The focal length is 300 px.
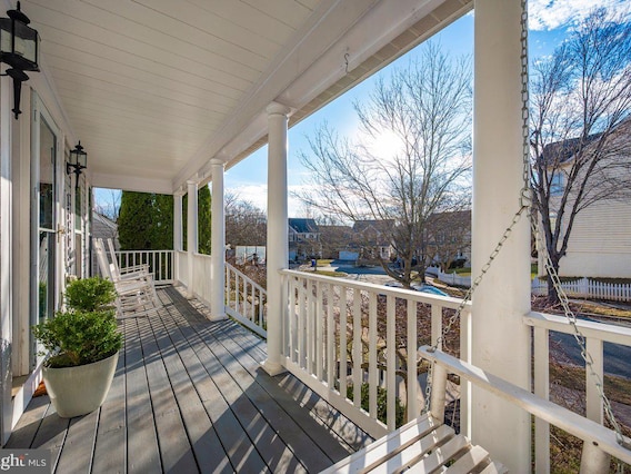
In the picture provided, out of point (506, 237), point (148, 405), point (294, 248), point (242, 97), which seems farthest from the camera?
point (294, 248)

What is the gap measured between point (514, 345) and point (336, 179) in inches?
155

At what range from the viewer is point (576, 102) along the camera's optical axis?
83.4 inches

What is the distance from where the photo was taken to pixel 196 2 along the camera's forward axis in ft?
5.83

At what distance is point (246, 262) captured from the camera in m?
10.2

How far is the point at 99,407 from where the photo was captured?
218cm

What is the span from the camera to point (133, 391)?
243 centimetres

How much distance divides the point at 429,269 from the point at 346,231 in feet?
4.65

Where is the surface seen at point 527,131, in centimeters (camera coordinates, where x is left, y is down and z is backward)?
(-74, -37, -103)

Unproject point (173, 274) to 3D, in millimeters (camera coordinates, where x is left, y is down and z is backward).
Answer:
(3405, 902, -7517)

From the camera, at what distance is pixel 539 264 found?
1568 millimetres

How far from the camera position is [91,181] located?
639 centimetres

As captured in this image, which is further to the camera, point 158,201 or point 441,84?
point 158,201

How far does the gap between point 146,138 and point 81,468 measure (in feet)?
12.3

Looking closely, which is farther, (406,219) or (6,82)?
(406,219)

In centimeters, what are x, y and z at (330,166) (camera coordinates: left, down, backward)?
(-25, -112, -480)

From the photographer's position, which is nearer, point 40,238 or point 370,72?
point 370,72

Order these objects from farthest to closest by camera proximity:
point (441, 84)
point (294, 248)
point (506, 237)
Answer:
point (294, 248), point (441, 84), point (506, 237)

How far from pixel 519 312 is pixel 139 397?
8.46ft

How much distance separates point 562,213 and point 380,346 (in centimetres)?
247

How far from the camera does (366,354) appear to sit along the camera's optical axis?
359 cm

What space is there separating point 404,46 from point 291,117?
1332 millimetres

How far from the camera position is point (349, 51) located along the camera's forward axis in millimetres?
1833
